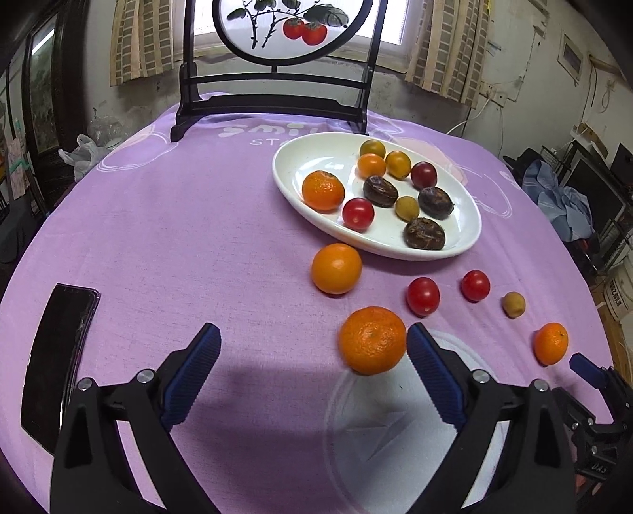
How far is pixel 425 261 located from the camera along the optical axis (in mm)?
225

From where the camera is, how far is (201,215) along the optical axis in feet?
0.745

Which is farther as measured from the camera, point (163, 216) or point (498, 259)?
point (498, 259)

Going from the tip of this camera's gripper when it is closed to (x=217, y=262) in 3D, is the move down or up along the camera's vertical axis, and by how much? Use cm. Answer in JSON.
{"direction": "up", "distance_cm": 3.4}

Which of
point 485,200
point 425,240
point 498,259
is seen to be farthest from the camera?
point 485,200

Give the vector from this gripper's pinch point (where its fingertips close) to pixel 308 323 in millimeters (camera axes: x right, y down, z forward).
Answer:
(-3, 10, 40)

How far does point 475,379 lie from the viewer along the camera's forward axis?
0.065 meters

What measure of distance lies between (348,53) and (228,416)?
3.748 ft

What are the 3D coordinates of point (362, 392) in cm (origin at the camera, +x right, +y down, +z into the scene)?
(3.3, 8.7, 14.1)

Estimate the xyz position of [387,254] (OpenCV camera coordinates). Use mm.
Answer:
(60, -5, 190)

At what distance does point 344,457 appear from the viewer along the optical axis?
11.1cm

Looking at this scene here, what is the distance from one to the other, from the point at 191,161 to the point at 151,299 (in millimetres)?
225

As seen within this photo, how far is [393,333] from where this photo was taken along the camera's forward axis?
0.456 feet

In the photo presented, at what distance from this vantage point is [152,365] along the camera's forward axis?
5.13 inches

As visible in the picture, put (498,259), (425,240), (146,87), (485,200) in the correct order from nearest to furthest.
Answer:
(425,240) < (498,259) < (485,200) < (146,87)

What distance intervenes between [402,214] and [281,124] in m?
0.301

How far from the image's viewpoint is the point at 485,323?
0.184 meters

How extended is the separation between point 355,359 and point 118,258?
0.225 metres

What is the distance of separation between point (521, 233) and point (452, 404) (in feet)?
1.235

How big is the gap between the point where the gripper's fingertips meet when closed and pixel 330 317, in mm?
47

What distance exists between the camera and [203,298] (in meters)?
0.171

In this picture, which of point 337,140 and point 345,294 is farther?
point 337,140

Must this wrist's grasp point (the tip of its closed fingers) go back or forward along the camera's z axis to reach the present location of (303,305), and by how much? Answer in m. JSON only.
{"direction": "forward", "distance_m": 0.049}

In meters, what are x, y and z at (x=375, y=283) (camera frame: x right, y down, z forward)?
(0.052, 0.019, 0.200)

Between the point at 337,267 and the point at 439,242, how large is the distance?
108 mm

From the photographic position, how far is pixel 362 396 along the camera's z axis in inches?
5.50

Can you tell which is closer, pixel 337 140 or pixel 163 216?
pixel 163 216
